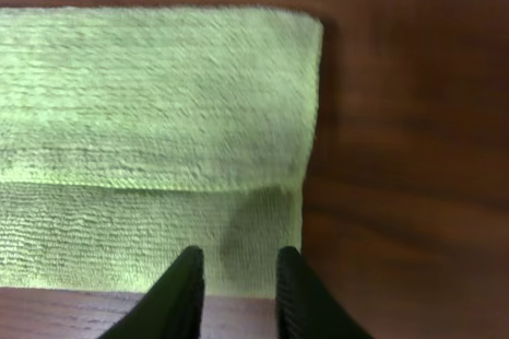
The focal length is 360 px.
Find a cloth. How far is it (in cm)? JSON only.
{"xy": [103, 126], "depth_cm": 13.0}
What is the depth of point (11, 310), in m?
0.145
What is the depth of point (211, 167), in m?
0.124
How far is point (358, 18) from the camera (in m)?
0.158
